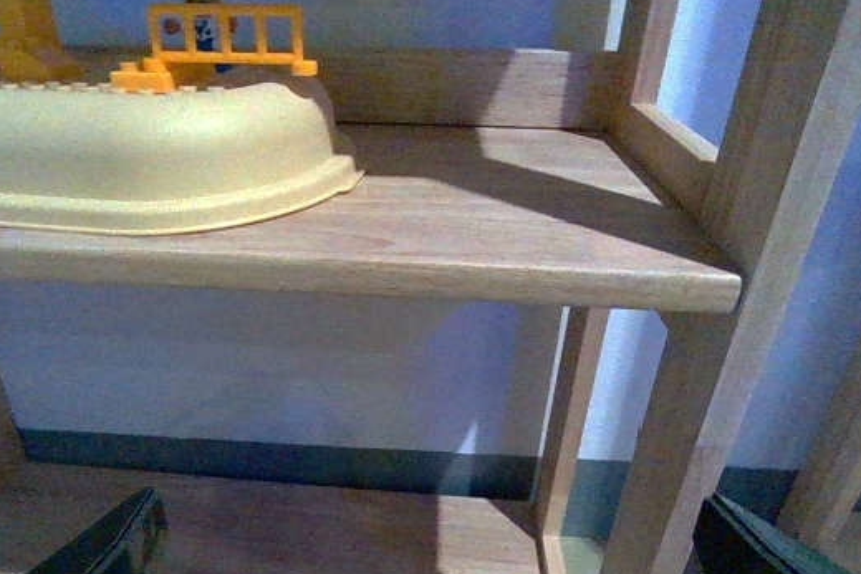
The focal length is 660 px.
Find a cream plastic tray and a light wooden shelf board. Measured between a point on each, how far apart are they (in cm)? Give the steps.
Cream plastic tray: pixel (88, 141), depth: about 28.3 cm
Light wooden shelf board: pixel (502, 240), depth: about 29.3 cm
Offset across the image: about 18.4 cm
Depth offset = 29.3 - 28.3 = 1.0 cm
Straight-line distance = sqrt(offset across the image^2 + depth offset^2) = sqrt(18.4^2 + 1.0^2) = 18.4 cm
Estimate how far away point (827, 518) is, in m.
0.695
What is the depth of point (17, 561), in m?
0.642
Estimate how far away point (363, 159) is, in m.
0.412
